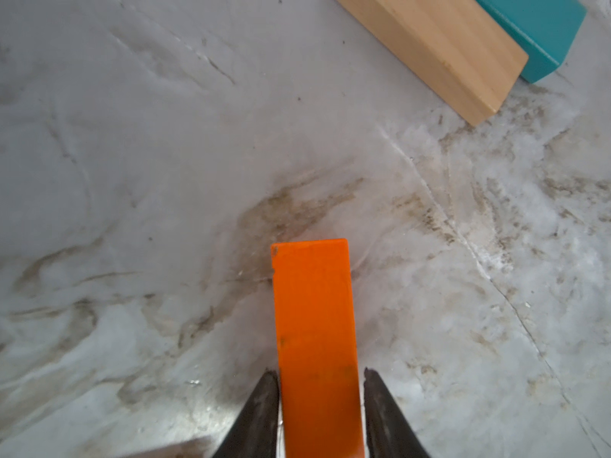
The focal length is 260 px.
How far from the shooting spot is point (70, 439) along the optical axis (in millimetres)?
98

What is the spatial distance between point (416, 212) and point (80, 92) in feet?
0.45

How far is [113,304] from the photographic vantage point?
0.10 m

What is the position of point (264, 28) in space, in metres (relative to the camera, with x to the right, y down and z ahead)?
(-0.016, -0.076, 0.108)

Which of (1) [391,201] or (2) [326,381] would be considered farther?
(1) [391,201]

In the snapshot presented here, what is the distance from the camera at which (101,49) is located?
101 mm

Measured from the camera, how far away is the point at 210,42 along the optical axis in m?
0.10

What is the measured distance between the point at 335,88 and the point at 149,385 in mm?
134

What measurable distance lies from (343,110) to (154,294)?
10.2 centimetres

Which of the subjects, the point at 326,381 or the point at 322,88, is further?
the point at 322,88

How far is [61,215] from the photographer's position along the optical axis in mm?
99

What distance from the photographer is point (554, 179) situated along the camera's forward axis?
0.12 metres

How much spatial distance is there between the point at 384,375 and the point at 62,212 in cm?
14.0

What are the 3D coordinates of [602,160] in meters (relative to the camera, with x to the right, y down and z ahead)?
(0.157, -0.034, 0.126)

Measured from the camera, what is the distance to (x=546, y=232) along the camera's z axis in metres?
0.12

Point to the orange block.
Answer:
(314, 296)

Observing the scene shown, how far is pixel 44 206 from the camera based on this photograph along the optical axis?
0.10 m
